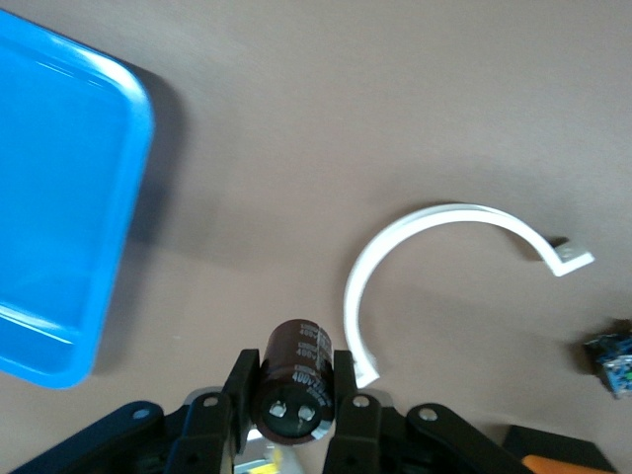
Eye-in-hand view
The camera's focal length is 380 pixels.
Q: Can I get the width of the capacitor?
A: roughly 2.6 cm
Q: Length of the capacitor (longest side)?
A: It's 5.0 cm long.
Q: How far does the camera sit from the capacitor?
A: It's roughly 13.3 cm from the lens.
